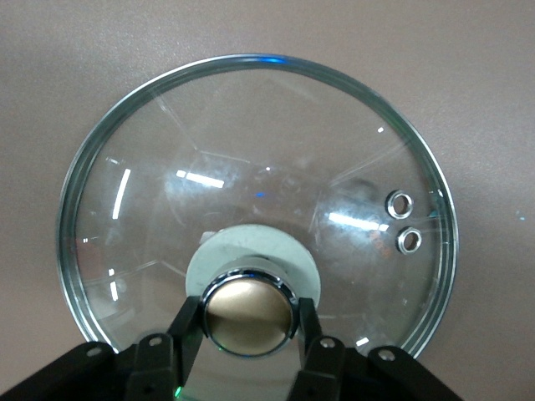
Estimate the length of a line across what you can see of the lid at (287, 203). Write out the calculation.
Real size ≈ 22.8 cm
Opposite edges: (62, 199), (452, 207)
Size in the image = √((452 - 62)² + (207 - 199)²) = 390 px
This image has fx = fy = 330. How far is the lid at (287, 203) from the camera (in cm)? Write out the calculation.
Distance from the camera = focal length · real size / size in the image = 330 · 22.8 / 390 = 19.3 cm
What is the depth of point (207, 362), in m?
0.219
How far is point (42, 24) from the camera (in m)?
0.172
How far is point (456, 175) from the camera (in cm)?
19.0
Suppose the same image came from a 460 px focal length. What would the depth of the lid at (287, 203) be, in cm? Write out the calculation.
Distance from the camera = focal length · real size / size in the image = 460 · 22.8 / 390 = 26.9 cm
